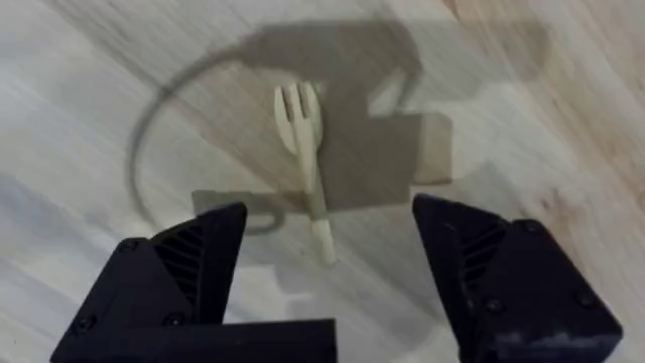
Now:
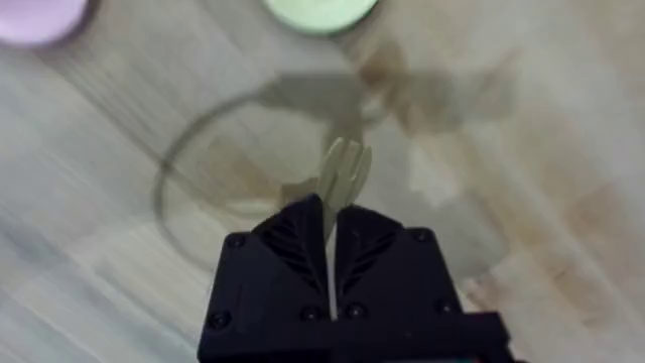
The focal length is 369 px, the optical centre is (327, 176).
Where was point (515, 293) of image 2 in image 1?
[590, 216]
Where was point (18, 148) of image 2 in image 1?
out of view
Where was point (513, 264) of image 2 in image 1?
[589, 181]
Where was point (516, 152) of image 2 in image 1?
[600, 35]
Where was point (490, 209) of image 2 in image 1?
[563, 113]
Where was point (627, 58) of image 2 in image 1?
out of view
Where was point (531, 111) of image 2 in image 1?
out of view
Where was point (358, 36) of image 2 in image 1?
out of view
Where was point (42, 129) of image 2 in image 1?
out of view
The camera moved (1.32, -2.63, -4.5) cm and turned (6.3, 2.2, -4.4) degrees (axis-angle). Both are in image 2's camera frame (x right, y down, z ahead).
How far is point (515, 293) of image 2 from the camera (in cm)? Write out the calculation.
Same point in image 1: (590, 216)
Lens distortion: small
With the camera's turn undone = (590, 216) rotated by (-6.3, -2.2, 4.4) degrees = (569, 276)
Disparity in x = 569 - 515 = 54 px
Pixels from centre = 569 - 327 = 242 px
Depth = (focal length * move right - pixels from centre * move ahead) / disparity = (369 * 1.32 - 242 * (-4.5)) / 54 = (487.08 - (-1089)) / 54 = 1576.08 / 54 = 29.2 cm
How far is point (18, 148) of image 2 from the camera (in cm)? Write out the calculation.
Same point in image 1: out of view, so can't triangulate
Estimated depth: about 23.4 cm
